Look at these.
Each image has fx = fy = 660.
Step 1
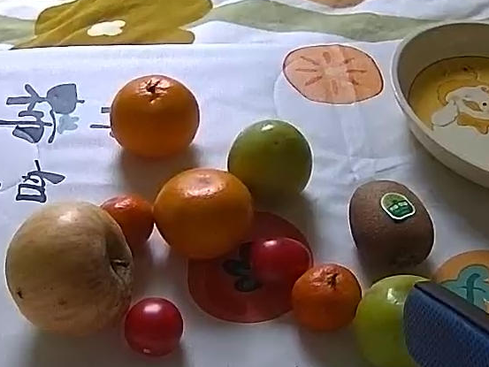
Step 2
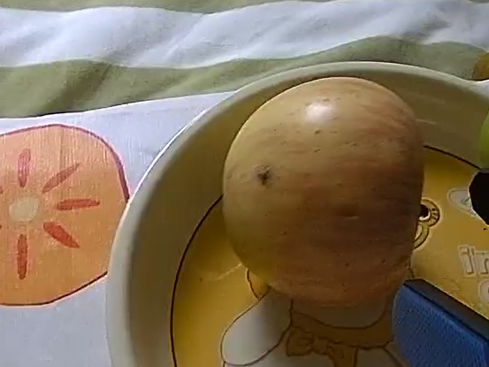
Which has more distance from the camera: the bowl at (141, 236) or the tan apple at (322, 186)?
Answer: the bowl
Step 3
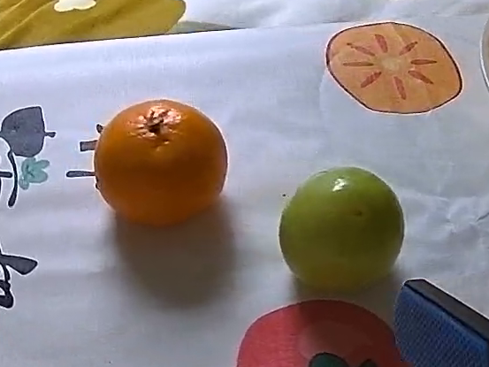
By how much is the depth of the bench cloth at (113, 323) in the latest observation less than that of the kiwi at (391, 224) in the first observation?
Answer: 3.6in
